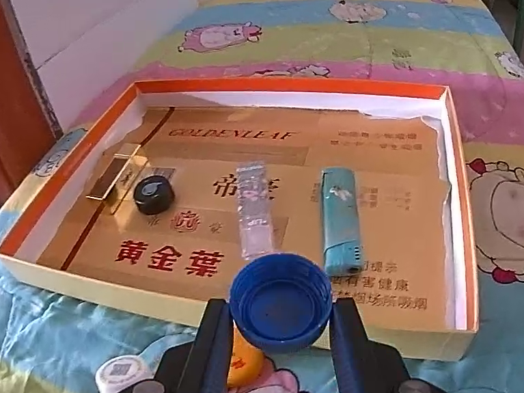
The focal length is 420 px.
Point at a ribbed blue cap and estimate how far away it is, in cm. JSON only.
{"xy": [281, 306], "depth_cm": 12.7}
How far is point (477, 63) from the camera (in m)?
0.43
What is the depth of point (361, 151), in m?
0.32
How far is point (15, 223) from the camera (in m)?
0.26
